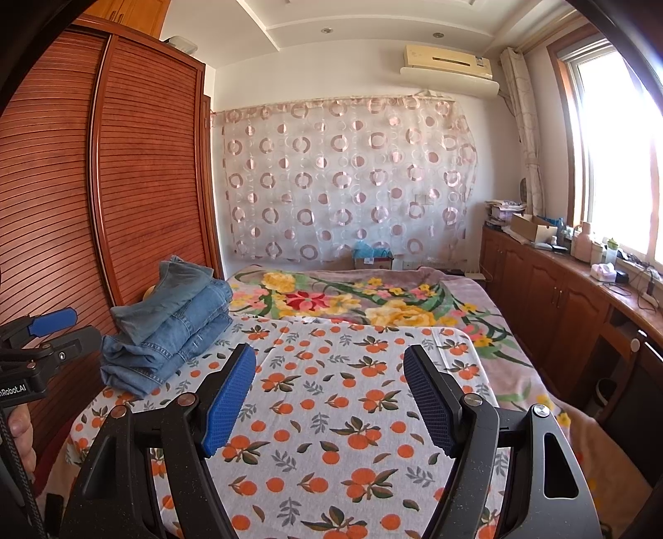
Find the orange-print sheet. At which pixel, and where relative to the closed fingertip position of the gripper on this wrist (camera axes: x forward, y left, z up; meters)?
[332,415], offset (0.204, -0.003, -0.154)

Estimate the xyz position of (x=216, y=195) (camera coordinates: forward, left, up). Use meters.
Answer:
(2.198, 1.084, 0.843)

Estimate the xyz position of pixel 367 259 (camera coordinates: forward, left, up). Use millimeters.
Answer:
(2077, -311, 186)

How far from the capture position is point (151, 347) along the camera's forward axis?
0.343 m

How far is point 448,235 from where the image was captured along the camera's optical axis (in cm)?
205.1

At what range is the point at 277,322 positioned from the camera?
57.9 cm

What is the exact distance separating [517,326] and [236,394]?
6.283ft

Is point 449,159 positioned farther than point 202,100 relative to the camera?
Yes

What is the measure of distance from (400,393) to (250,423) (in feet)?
0.759

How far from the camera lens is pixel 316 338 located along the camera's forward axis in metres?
0.515

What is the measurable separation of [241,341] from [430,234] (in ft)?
6.467

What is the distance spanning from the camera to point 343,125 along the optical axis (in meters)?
1.856

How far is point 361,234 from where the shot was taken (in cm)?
219.2

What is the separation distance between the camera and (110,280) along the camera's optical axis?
690 millimetres

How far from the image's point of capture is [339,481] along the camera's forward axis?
232 millimetres

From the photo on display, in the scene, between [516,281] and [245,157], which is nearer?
[516,281]

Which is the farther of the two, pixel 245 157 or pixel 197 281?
pixel 245 157

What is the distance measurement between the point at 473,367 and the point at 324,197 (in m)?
1.954

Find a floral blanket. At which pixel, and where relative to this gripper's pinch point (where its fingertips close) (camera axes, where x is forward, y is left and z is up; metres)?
(352,299), offset (1.126, -0.114, -0.045)
